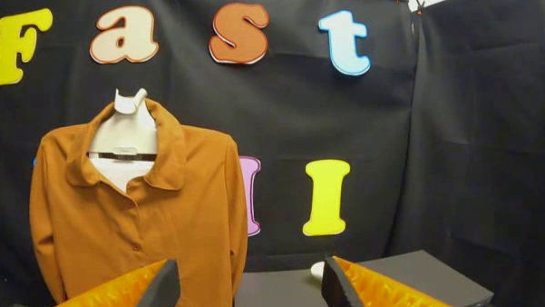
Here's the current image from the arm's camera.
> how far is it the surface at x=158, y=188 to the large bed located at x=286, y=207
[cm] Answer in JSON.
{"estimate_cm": null}
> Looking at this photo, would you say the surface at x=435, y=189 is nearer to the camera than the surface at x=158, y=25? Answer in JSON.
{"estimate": false}
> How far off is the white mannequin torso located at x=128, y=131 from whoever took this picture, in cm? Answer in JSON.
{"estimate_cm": 48.7}
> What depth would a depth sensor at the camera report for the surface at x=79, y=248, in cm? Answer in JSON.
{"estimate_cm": 44.9}
